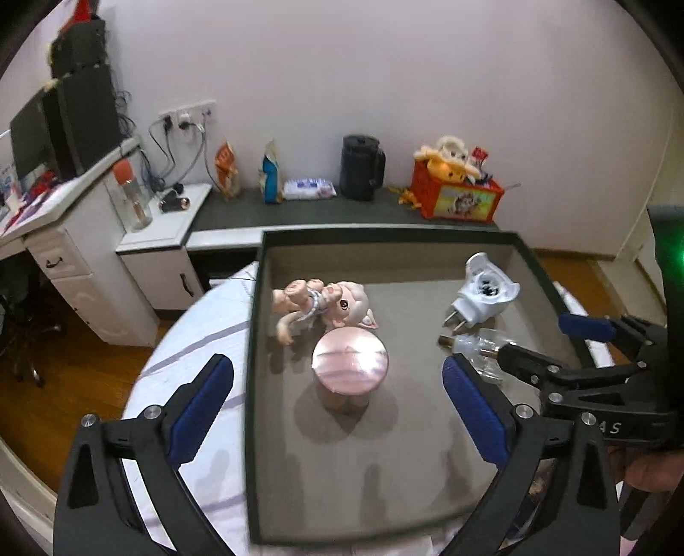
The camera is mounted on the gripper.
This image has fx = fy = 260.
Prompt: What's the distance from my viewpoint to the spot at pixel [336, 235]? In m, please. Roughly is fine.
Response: approximately 0.23 m

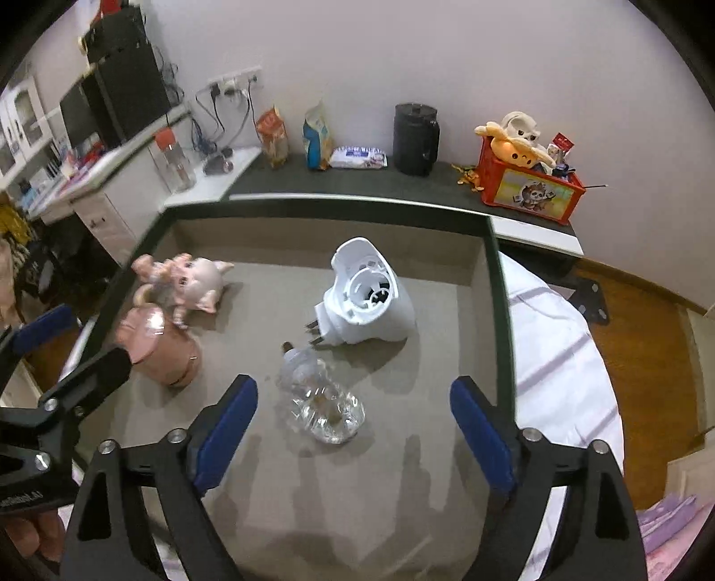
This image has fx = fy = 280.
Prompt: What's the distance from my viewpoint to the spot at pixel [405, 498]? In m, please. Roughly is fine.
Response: approximately 0.13 m

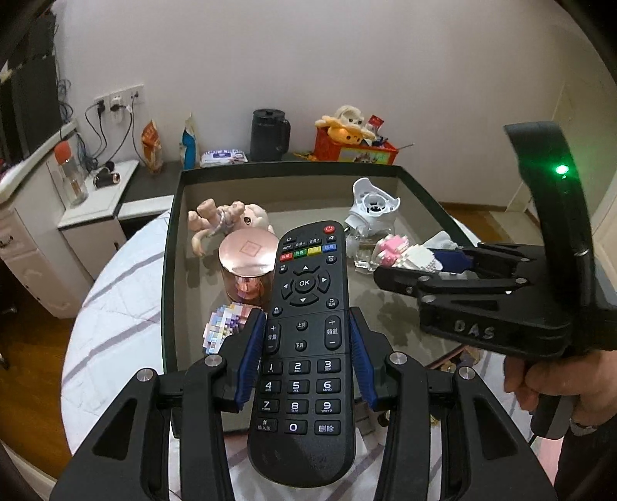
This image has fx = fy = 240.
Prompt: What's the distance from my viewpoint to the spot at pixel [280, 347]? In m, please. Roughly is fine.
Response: approximately 0.10 m

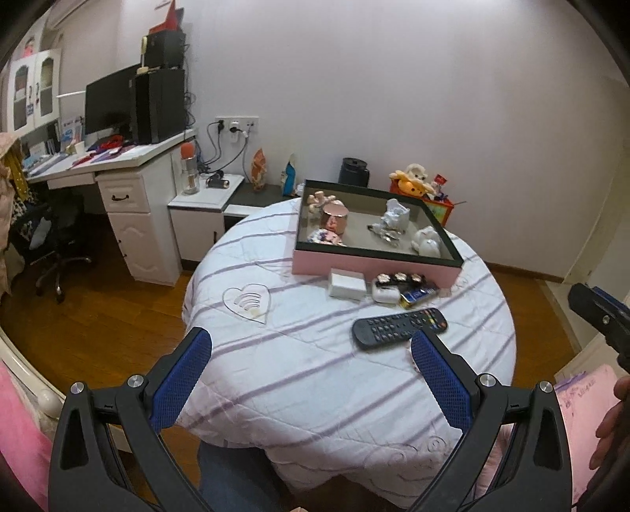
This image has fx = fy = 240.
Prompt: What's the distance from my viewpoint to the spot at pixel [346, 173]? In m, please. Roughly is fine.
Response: approximately 1.16 m

